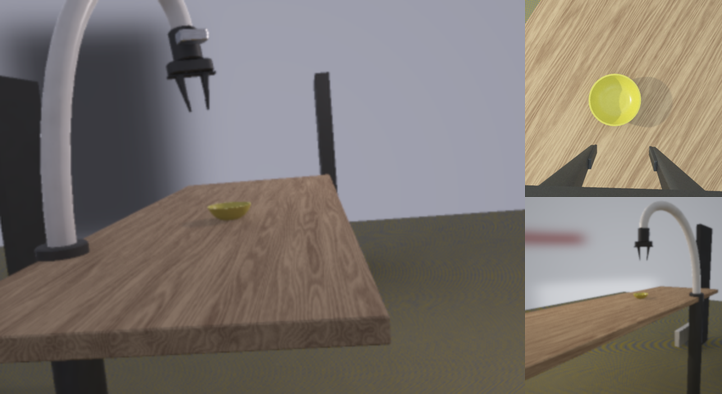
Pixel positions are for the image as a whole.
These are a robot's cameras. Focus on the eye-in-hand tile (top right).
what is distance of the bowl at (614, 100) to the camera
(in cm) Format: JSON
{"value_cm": 38.5}
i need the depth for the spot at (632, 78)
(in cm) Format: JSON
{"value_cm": 39.1}
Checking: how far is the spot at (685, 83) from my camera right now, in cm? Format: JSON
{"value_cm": 38.4}
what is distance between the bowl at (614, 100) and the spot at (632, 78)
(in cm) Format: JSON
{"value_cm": 5.5}
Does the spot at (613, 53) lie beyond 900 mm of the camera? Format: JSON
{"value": false}
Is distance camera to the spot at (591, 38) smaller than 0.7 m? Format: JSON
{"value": true}
